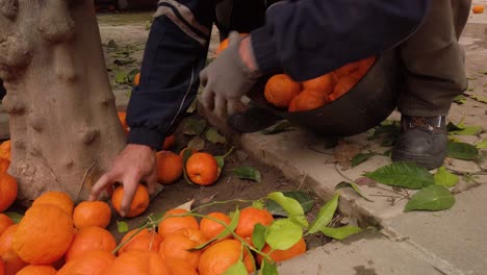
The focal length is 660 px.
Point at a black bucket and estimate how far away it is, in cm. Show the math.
Location: (348, 105)
Endpoints: (258, 105), (398, 90)
Span in the image = sqrt((398 - 258)**2 + (105 - 90)**2) = 141 px
True span ~ 28.0 cm
Depth = focal length * true span / span in the image = 660 * 28.0 / 141 = 131.1 cm
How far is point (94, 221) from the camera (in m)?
1.22
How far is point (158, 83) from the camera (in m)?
1.34
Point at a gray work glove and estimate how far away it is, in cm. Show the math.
Location: (227, 79)
Endpoints: (219, 115), (237, 32)
Span in the image = sqrt((237 - 219)**2 + (115 - 32)**2) = 85 px
True span ~ 14.2 cm
Depth = focal length * true span / span in the image = 660 * 14.2 / 85 = 110.3 cm
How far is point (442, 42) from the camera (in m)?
1.25
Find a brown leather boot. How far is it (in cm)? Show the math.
Location: (421, 141)
Endpoints: (392, 155), (445, 129)
Span in the image = sqrt((445 - 392)**2 + (155 - 129)**2) = 59 px
True span ~ 11.8 cm
Depth = focal length * true span / span in the image = 660 * 11.8 / 59 = 132.0 cm
